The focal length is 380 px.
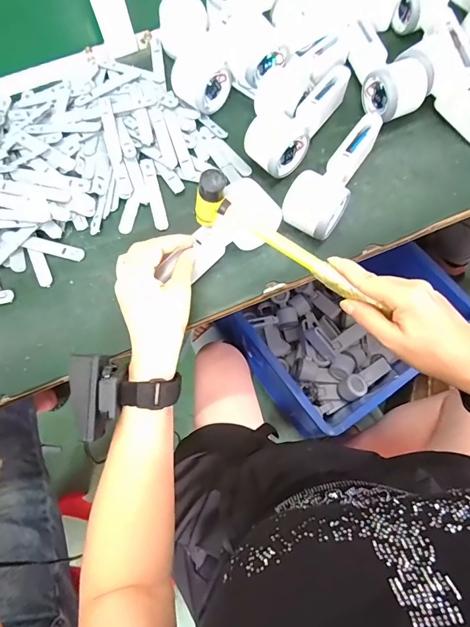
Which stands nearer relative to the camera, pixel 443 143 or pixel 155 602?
pixel 155 602

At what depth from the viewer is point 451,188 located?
0.45m

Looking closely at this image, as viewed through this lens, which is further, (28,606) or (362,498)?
(28,606)

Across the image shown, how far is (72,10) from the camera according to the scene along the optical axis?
0.64 m

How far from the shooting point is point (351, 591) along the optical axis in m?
0.20

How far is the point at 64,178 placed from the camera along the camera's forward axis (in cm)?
44.6

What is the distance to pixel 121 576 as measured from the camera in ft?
0.99

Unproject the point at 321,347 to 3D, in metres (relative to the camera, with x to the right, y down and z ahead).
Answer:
(0.230, 0.091, 1.020)

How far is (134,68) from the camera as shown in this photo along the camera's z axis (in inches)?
20.62

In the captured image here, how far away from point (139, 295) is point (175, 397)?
0.312 ft

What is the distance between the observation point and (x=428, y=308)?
306 mm

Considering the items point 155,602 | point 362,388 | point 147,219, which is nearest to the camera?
point 155,602

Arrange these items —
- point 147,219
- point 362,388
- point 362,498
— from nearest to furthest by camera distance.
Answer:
point 362,498 → point 147,219 → point 362,388

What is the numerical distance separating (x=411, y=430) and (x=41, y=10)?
99.5 centimetres

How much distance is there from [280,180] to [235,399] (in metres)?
0.35

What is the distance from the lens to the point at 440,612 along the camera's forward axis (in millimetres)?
186

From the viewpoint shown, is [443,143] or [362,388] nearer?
[443,143]

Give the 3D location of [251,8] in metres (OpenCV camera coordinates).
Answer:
(0.020, -0.370, 0.465)

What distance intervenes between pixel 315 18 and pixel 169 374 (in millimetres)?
518

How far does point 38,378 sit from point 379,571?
34.5 centimetres

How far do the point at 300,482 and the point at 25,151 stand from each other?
0.52m

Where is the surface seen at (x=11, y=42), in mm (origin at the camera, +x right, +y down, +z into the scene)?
(-376, -456, 644)

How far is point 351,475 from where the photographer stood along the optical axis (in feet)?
1.59
